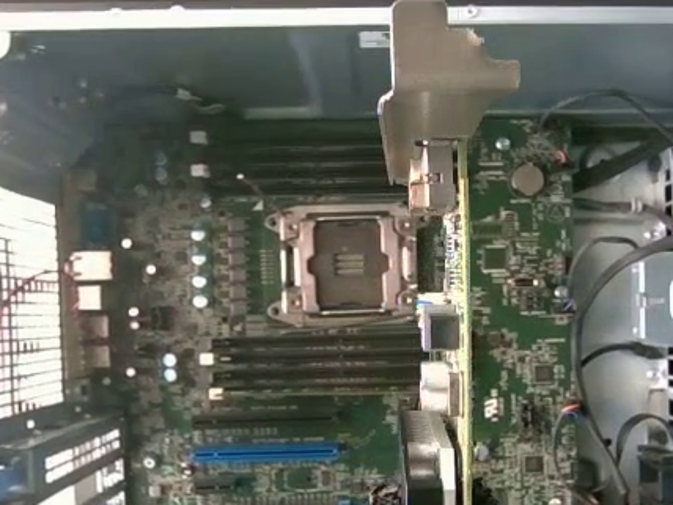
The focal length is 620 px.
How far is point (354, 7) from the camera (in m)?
0.241
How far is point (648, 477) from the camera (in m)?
0.343
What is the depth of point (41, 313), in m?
0.331
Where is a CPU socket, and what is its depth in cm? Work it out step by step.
Location: (349, 255)
Edge pixels: (282, 265), (415, 265)
Span in pixels = 415 − 282 = 133 px
True span ≈ 8.3 cm
Distance from the camera = focal length × true span ÷ span in pixels = 620 × 8.3 ÷ 133 = 38.7 cm
